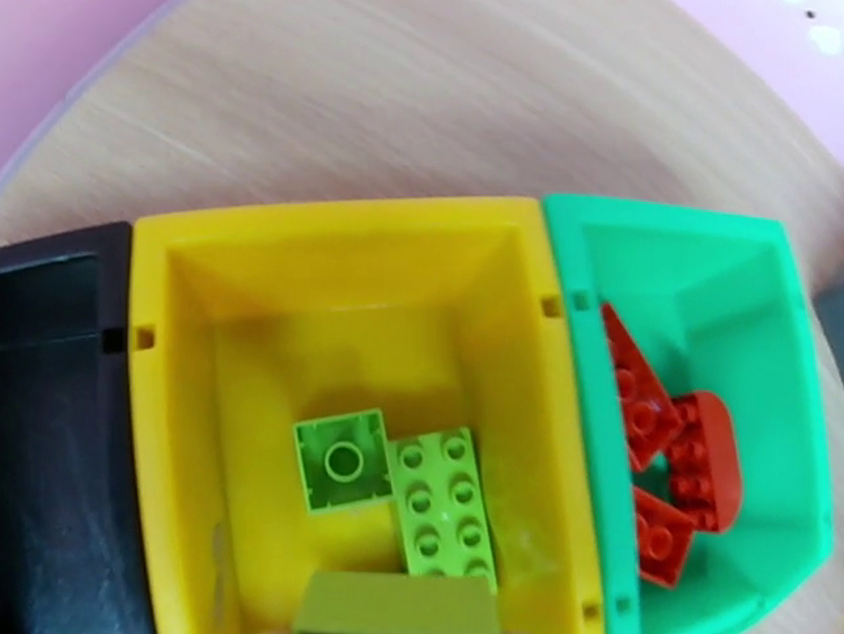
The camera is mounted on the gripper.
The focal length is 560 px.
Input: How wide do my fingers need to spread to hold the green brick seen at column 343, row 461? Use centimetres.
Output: Close to 3.0 centimetres.
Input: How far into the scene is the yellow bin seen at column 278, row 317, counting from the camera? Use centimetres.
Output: About 21.5 centimetres from the camera.
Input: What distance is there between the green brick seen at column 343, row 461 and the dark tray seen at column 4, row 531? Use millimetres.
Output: Best guess: 154 millimetres.
